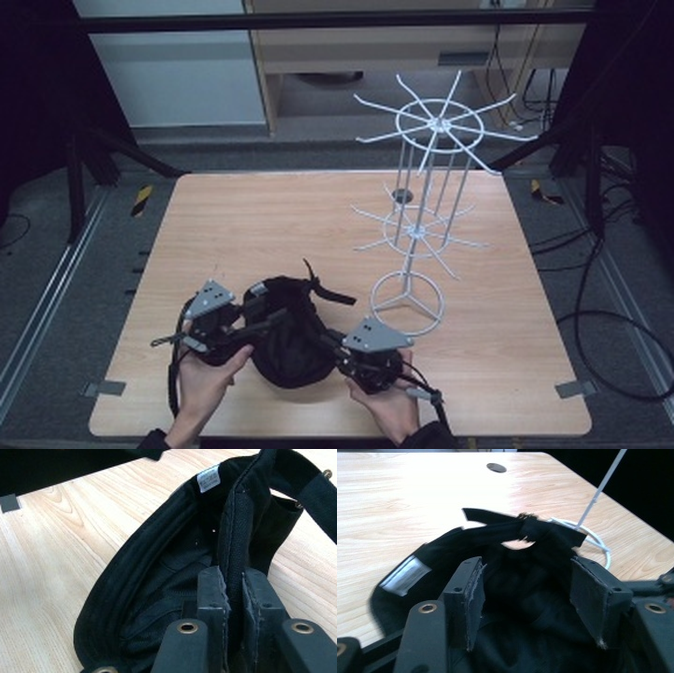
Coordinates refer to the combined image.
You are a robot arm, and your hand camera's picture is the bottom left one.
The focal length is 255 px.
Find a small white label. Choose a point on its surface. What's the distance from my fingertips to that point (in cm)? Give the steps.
Where the fingertips would meet: at (227, 586), depth ≈ 11.2 cm
Small white label: at (209, 480), depth ≈ 22.3 cm
Forward = object depth − fingertip depth = 22.3 − 11.2 = 11.1 cm
Right of the fingertips ≈ -0.7 cm
Down from the fingertips ≈ -8.7 cm
Total distance = √(forward² + right² + down²) = √(11.1² + (-0.7)² + (-8.7)²) = 14.1 cm
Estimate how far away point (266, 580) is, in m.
0.095
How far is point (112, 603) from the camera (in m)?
0.179
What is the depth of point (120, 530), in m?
0.300
